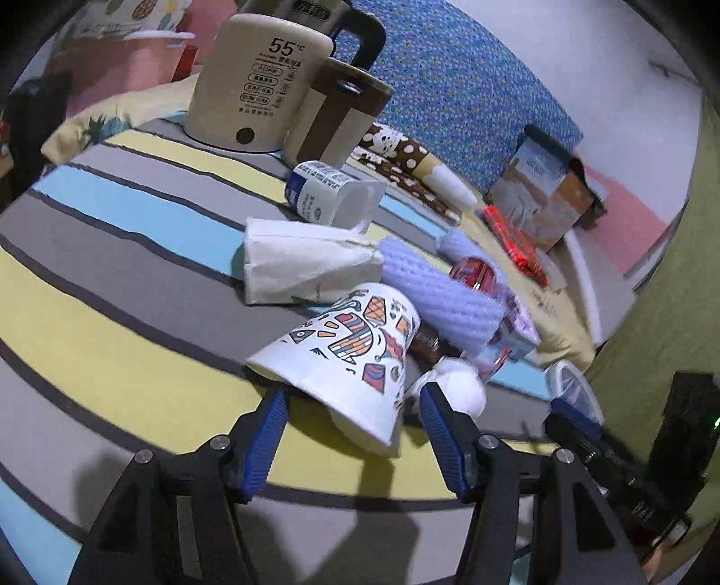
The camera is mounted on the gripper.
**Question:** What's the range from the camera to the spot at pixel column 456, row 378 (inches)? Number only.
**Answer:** 5.6

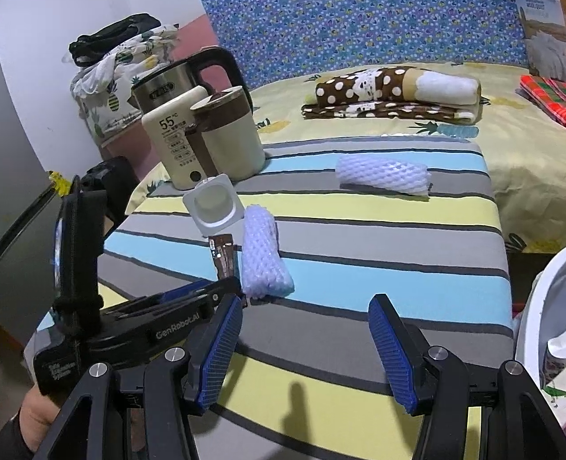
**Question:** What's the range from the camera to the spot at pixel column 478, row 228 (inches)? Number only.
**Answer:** 8.2

